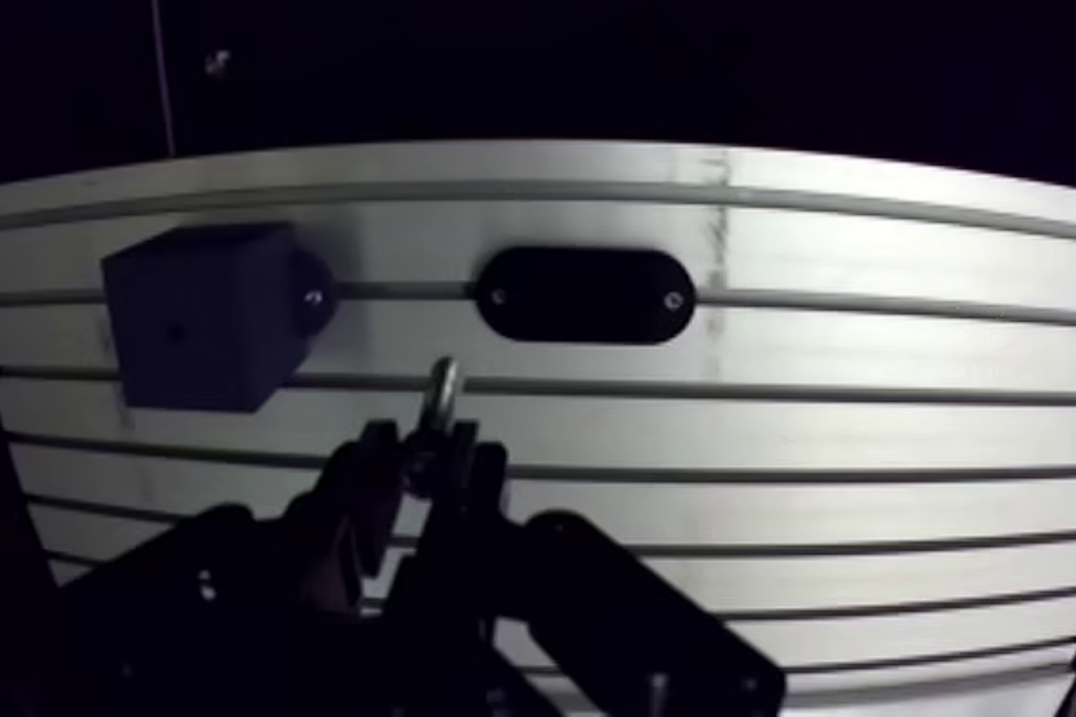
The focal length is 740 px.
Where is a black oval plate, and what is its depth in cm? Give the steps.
Position in the image: (580, 296)
Endpoints: (579, 341), (582, 246)
Span in the image = √((582 − 579)² + (341 − 246)²) = 95 px
Actual span ≈ 4.5 cm
Depth = focal length × actual span / span in the image = 740 × 4.5 / 95 = 35.1 cm
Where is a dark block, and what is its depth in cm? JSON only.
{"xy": [199, 319], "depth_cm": 29.4}
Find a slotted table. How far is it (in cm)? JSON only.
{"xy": [874, 420], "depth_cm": 37.1}
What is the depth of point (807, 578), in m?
0.41
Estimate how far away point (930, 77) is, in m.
0.30
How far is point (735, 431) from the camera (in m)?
0.38
